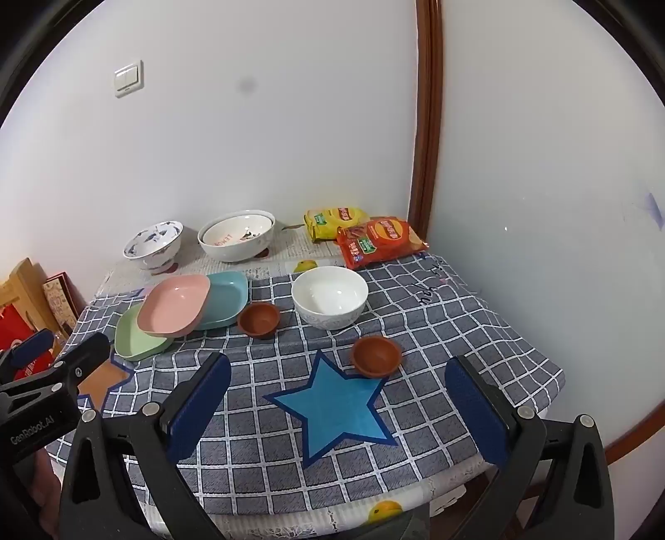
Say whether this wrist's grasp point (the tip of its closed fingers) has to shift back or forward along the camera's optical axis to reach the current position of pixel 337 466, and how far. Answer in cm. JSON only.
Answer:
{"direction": "forward", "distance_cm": 11.5}

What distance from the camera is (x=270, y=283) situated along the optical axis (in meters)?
0.51

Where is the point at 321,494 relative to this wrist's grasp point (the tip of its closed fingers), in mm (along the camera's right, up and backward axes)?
(-19, -200, -86)

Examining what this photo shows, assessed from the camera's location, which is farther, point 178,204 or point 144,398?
point 178,204

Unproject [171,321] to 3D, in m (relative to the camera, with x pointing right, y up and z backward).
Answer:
(-0.290, -0.067, -0.377)

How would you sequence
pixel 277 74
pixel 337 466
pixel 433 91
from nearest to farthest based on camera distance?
pixel 337 466
pixel 277 74
pixel 433 91

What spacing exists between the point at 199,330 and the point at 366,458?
0.34m

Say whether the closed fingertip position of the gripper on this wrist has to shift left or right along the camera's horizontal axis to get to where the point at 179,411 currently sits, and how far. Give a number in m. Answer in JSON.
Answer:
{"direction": "left", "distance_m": 0.051}

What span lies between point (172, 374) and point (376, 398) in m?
0.31

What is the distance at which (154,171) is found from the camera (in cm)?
51.0

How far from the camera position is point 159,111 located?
0.42 m

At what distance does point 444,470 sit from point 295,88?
0.80m

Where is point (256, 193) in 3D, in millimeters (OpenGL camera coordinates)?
(-222, 244, -643)

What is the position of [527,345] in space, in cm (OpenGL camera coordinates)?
(37.8, -12.4, -39.7)

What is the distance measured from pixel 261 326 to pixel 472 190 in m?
0.57

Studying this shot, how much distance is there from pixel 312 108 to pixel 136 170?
0.51 meters

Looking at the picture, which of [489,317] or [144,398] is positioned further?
[489,317]

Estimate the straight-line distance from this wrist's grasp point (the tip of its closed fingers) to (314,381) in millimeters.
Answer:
236

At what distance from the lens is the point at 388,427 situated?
0.926 ft

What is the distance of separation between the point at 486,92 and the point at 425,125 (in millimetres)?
231

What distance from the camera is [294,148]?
60.2 centimetres

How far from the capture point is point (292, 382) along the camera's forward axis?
0.34 m

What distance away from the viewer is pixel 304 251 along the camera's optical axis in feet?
2.00

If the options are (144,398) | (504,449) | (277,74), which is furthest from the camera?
(277,74)

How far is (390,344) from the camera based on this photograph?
361 mm

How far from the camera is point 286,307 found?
1.495 ft

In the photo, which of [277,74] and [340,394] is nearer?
[340,394]
